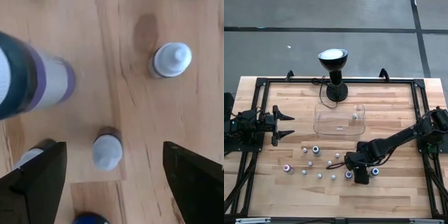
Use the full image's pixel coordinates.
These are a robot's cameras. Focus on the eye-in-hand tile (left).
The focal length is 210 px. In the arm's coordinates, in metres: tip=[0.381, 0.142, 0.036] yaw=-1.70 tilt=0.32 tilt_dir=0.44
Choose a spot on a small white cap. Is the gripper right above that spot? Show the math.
Small white cap: at (107, 150)
Where the gripper would land: (119, 143)
Gap right in the picture: about -0.006 m
Gap up in the picture: about -0.003 m
Picture right, in the arm's axes = (cos(yaw), sin(yaw)) = (cos(-1.70), sin(-1.70)) = (-0.129, -0.992)
Picture up, in the arm's axes = (-sin(yaw), cos(yaw)) = (0.992, -0.129)
Move = gap right * picture right + gap up * picture up = -0.006 * (-0.129, -0.992) + (-0.003) * (0.992, -0.129) = (-0.002, 0.006) m
Target = tip + move = (0.381, 0.142) + (-0.002, 0.006) = (0.379, 0.148) m
Length of the move = sqrt((-0.002)^2 + 0.006^2) = 0.006 m
Lined up (within 0.02 m)? 0.006 < 0.02, so yes
